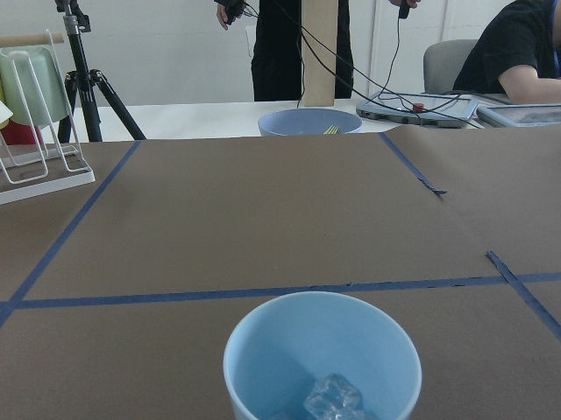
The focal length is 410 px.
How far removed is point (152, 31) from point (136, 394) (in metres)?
2.37

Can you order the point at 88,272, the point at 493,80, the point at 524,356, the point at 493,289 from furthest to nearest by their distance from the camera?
the point at 493,80, the point at 88,272, the point at 493,289, the point at 524,356

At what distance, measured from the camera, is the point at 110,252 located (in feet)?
1.25

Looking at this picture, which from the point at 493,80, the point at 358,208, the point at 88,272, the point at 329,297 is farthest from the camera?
the point at 493,80

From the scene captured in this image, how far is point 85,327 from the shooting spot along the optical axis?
296 mm

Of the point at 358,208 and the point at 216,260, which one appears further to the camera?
the point at 358,208

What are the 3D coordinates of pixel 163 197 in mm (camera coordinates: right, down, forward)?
(-139, -18, 482)

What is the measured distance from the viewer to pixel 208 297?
32.2 centimetres

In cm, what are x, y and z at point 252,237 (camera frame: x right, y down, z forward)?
(-2.8, 2.5, 39.9)

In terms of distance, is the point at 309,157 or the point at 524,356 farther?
the point at 309,157

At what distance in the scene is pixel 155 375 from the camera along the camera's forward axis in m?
0.26

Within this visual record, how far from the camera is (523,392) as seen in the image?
0.24 meters

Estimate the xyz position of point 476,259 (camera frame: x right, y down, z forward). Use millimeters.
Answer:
(174, 42, 362)

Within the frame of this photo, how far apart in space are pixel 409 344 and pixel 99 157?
556mm

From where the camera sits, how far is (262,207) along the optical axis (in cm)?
45.4

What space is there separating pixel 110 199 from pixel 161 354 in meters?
0.26

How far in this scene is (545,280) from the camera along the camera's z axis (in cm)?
33.3

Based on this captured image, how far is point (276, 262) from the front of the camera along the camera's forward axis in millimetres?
363

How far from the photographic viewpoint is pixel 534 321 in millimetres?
293

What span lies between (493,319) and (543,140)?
46.5 centimetres

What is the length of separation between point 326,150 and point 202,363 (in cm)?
41.0

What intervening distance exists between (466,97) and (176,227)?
1044 millimetres

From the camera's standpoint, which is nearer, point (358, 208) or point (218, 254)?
point (218, 254)
